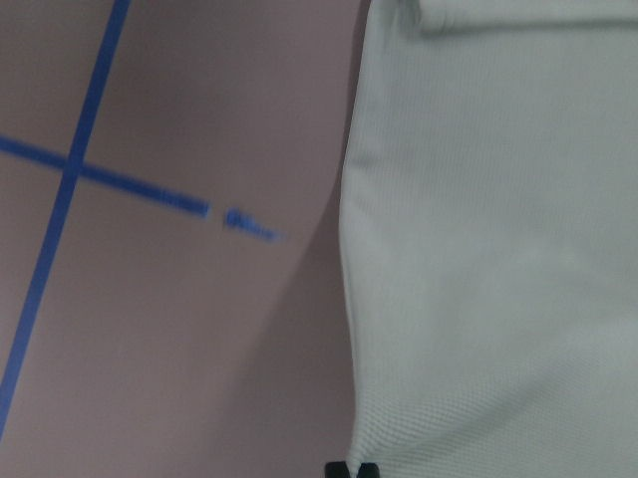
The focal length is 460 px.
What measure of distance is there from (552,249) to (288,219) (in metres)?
0.175

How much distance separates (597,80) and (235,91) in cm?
23.6

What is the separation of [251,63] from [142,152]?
0.092 meters

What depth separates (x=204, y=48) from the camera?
0.297 metres

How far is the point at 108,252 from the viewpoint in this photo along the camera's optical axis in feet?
1.002

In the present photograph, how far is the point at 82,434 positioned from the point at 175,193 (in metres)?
0.176

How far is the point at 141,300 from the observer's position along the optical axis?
0.308 meters

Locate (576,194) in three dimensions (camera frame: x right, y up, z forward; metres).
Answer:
(0.170, 0.031, 0.306)

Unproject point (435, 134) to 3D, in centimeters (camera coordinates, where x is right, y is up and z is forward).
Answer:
(7.5, 7.0, 30.1)

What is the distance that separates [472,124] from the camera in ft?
0.988

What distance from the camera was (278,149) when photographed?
300mm

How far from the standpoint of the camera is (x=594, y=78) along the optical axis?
302 mm

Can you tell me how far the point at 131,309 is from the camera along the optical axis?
0.308 m

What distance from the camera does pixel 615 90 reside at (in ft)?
0.992

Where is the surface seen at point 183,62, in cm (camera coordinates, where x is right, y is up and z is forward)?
(-8.7, 11.6, 29.8)

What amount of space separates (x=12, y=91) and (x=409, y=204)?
10.51 inches

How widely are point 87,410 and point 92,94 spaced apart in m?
0.211

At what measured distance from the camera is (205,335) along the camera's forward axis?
0.312 meters
